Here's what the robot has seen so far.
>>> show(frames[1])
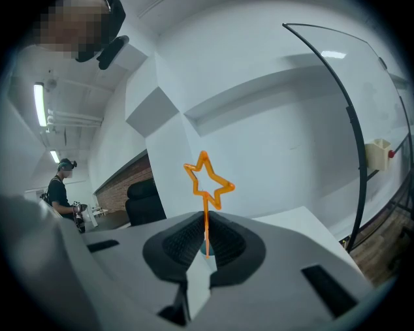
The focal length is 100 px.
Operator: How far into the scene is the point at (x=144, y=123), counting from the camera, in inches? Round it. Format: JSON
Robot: {"answer_in": 25}
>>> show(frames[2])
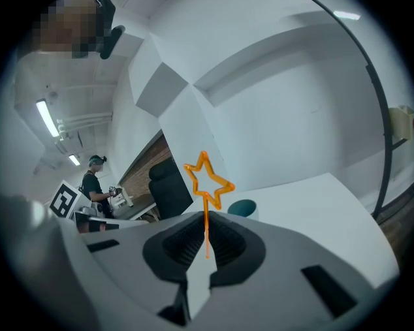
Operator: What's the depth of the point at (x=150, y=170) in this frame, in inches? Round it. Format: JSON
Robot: {"answer_in": 39}
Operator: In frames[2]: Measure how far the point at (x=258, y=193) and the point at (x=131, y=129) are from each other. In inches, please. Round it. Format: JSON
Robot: {"answer_in": 67}
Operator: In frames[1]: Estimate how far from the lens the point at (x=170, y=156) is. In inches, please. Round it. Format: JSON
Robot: {"answer_in": 25}
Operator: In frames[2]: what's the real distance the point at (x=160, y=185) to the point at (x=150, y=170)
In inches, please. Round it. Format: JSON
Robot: {"answer_in": 8}
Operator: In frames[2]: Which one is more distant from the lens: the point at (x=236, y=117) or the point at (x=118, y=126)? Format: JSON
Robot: {"answer": "point at (x=118, y=126)"}
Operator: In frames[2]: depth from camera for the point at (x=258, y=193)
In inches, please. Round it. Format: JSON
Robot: {"answer_in": 18}
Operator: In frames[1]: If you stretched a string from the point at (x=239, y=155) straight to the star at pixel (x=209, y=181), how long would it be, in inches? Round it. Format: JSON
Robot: {"answer_in": 11}
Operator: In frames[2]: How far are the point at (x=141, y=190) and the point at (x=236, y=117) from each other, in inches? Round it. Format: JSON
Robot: {"answer_in": 101}
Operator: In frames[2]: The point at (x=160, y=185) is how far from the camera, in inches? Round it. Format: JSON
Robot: {"answer_in": 38}
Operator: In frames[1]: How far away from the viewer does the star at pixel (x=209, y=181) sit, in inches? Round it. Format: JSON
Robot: {"answer_in": 26}
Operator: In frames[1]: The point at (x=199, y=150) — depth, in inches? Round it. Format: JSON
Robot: {"answer_in": 26}
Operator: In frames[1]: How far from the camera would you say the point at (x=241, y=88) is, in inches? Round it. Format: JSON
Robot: {"answer_in": 19}
